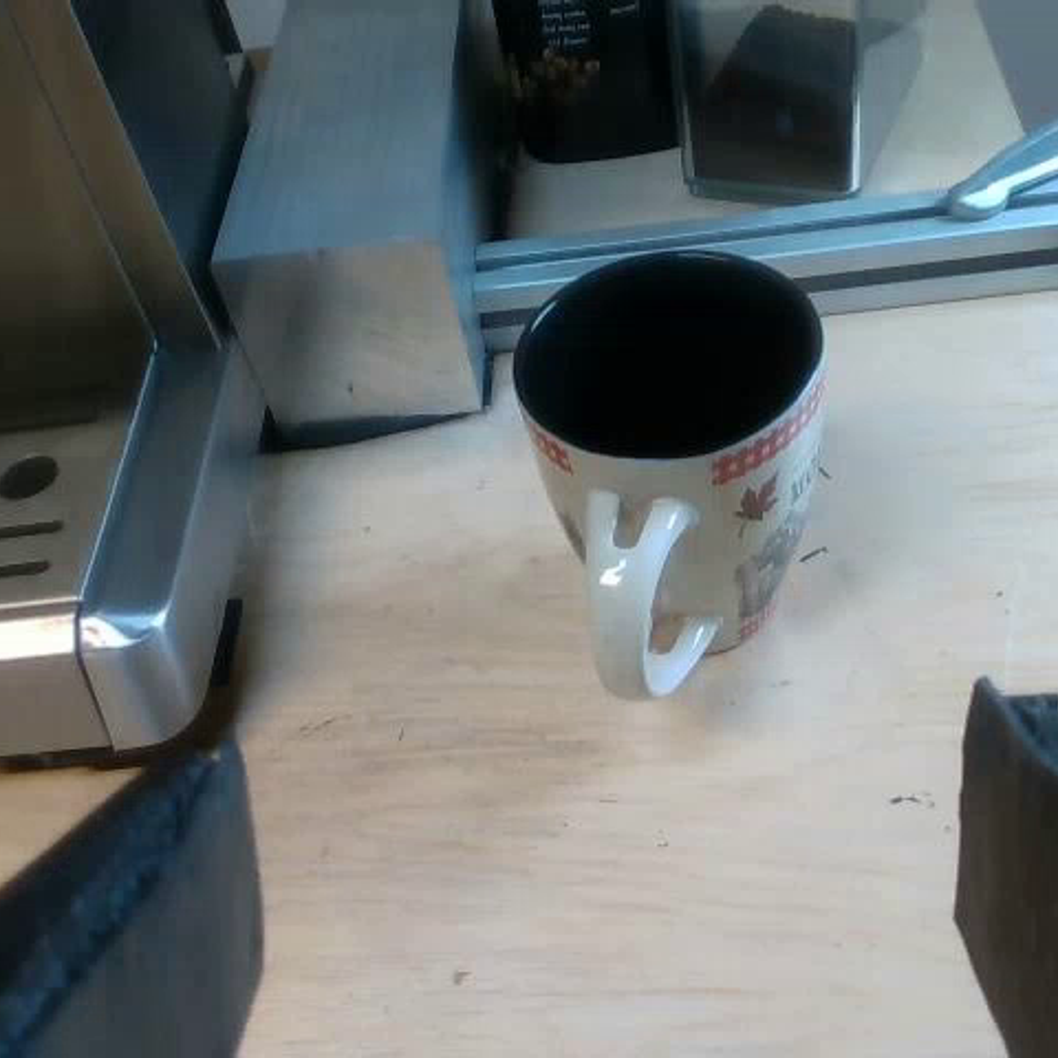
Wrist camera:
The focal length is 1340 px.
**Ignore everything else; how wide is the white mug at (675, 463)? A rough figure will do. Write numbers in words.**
Eight centimetres.

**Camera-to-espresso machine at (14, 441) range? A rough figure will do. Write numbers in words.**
Forty-four centimetres.

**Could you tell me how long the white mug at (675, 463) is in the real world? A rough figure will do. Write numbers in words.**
Twelve centimetres.

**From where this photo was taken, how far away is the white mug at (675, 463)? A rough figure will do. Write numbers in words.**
Thirty-three centimetres.

